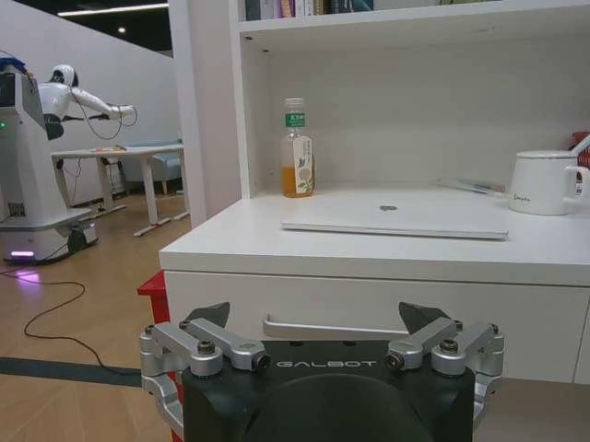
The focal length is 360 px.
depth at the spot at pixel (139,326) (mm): 1588
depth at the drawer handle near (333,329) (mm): 391
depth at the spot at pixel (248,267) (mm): 410
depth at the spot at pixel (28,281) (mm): 2125
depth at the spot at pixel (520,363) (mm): 392
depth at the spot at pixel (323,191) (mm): 766
